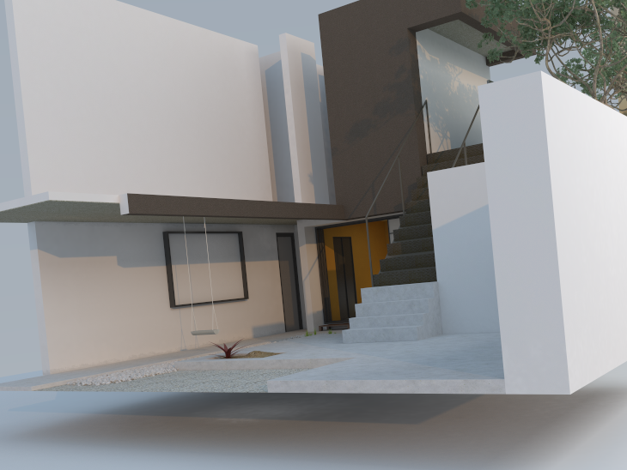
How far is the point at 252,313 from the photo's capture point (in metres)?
14.4

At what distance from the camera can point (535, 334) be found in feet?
18.4

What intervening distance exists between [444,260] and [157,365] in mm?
4206

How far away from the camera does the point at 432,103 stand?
13.7 m

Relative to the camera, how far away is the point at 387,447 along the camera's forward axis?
709 cm

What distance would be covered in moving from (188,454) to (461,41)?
10.1 m

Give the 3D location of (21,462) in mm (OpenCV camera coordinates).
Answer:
(-3142, 2451, 7974)

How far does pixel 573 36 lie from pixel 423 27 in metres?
2.93

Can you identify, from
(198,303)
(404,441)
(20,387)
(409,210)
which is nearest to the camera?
(404,441)

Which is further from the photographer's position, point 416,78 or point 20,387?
point 416,78

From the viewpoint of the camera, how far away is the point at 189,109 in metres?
13.7

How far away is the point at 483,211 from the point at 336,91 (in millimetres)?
4839

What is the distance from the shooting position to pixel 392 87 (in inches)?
523

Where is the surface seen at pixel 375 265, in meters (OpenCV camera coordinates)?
(1.38, 0.68, 16.84)

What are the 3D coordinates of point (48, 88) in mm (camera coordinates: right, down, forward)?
(-3876, -2132, 11272)

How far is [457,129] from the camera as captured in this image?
1444 cm

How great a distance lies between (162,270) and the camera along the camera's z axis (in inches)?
499

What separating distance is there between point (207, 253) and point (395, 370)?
23.7ft

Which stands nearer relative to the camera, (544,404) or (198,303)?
(544,404)

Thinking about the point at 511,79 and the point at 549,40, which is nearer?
the point at 511,79

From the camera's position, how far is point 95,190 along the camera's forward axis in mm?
11732

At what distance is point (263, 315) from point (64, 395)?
157 inches

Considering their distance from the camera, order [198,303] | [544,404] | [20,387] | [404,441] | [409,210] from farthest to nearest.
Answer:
[198,303]
[409,210]
[20,387]
[544,404]
[404,441]
